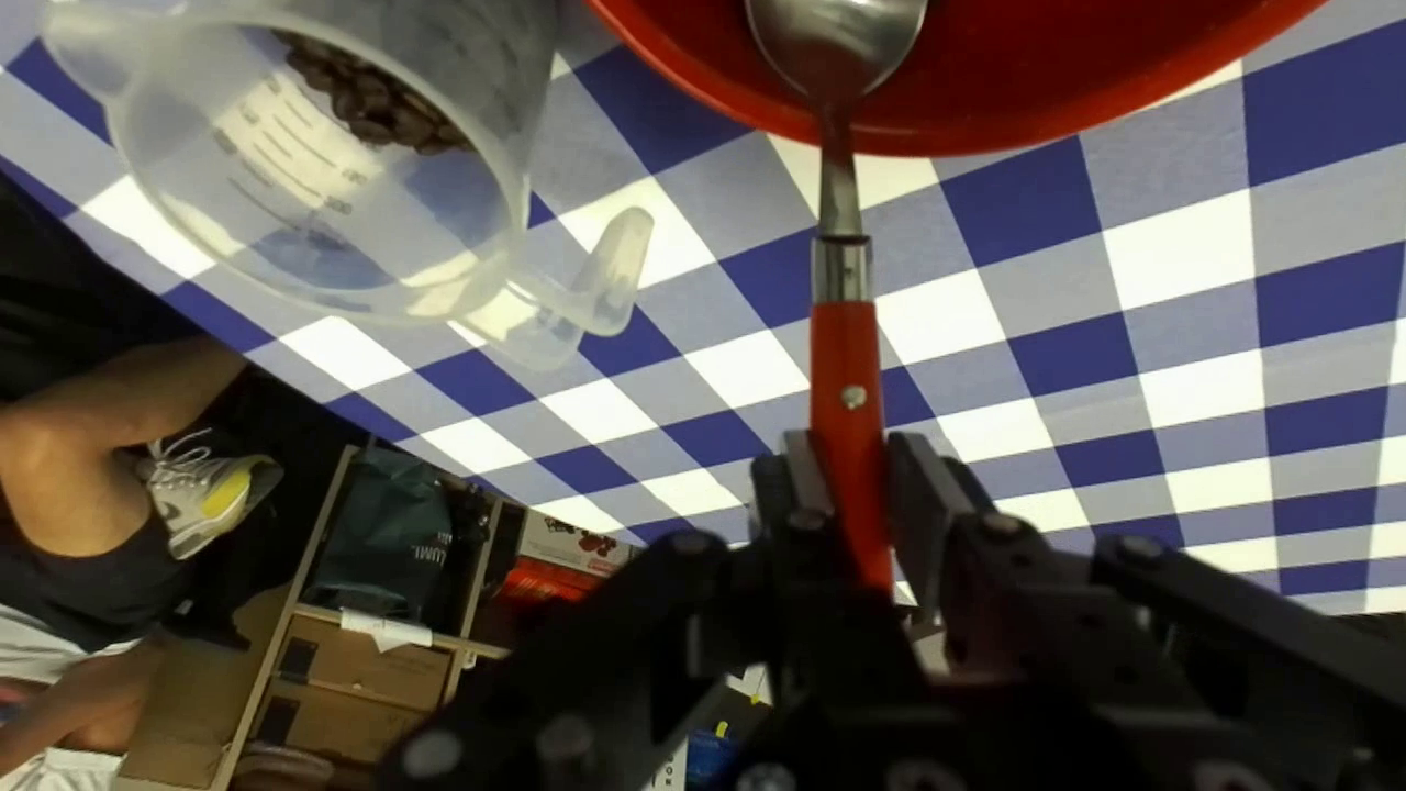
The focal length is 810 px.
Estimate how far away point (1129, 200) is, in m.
0.252
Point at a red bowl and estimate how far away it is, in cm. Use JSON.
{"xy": [1023, 69], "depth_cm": 18.3}
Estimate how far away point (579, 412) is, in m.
0.386
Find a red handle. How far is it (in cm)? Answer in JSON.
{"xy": [847, 408], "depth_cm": 15.8}
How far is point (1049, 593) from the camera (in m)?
0.102
